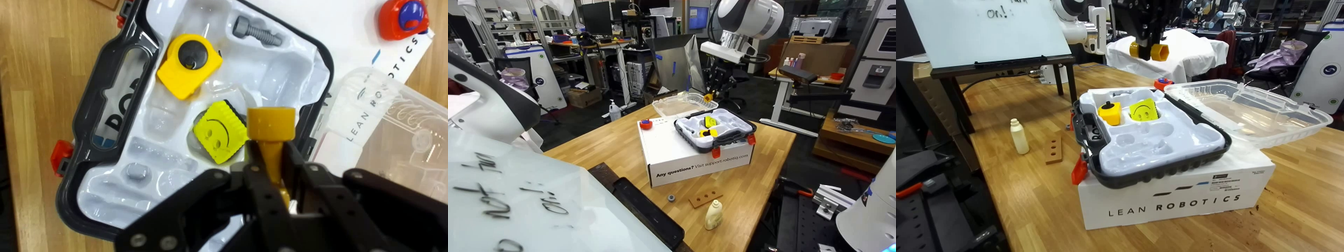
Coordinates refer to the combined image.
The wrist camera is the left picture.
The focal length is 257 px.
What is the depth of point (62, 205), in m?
0.251
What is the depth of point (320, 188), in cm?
10.4
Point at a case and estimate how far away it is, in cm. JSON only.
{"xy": [83, 115], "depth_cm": 24.7}
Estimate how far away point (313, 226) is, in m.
0.091
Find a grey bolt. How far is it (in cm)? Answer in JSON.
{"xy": [257, 31], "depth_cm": 27.3}
